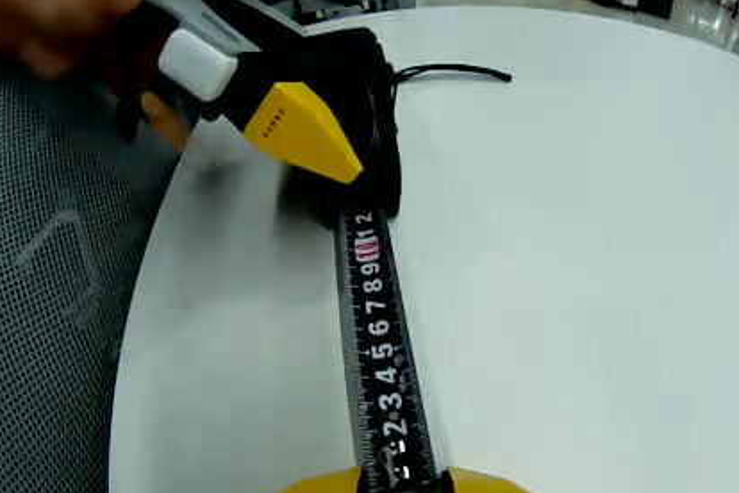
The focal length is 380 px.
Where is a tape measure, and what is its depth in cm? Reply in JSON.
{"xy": [388, 415], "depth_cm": 12.4}
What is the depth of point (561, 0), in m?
2.682
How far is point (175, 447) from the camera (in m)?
0.133
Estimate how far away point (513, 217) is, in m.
0.191
